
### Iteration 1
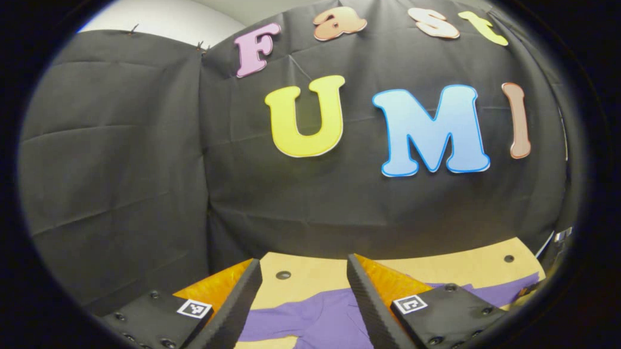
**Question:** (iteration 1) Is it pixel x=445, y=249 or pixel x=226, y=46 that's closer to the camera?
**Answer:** Pixel x=445, y=249.

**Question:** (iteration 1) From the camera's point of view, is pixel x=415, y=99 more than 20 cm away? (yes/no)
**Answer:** Yes.


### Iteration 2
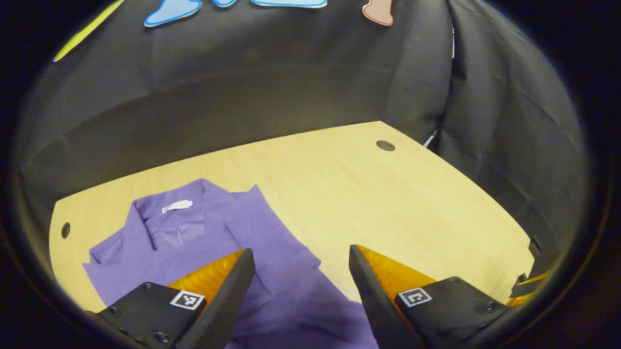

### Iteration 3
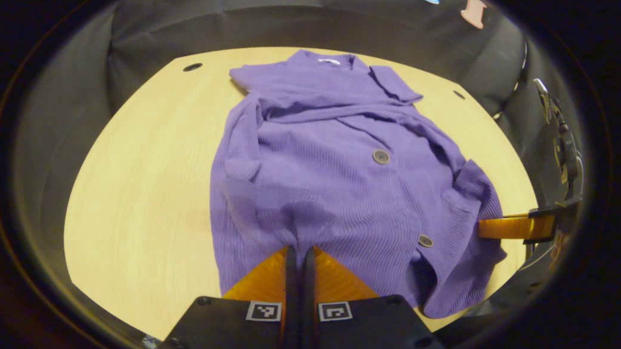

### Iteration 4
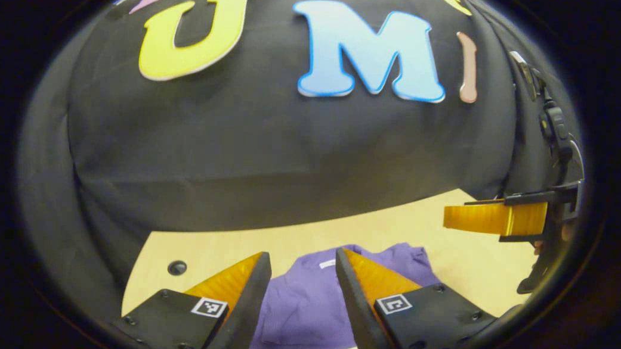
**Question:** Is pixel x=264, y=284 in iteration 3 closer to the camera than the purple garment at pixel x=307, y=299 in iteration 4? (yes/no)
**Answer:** Yes.

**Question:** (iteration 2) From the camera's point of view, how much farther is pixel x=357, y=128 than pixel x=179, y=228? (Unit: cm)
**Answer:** ~32.1 cm.

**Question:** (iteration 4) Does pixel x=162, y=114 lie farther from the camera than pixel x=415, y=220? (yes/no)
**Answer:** No.

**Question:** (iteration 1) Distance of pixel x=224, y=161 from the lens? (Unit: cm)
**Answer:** ~96.4 cm.

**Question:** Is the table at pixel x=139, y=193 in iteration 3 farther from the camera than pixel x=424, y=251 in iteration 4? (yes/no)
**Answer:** No.

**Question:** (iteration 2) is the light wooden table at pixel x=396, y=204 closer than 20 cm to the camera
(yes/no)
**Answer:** No.

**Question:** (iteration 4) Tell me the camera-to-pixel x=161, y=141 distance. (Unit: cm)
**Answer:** ~37.8 cm.

